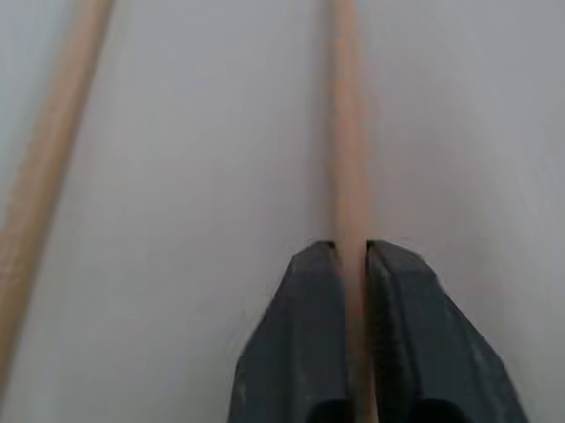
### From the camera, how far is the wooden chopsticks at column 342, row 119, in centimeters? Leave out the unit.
11.4

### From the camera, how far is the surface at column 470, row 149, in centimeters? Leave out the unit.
11.4

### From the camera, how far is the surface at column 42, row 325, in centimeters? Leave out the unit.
9.4

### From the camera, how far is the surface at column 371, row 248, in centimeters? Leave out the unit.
9.5

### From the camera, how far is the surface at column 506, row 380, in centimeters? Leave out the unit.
6.2

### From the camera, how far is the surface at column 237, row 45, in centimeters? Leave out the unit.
12.2

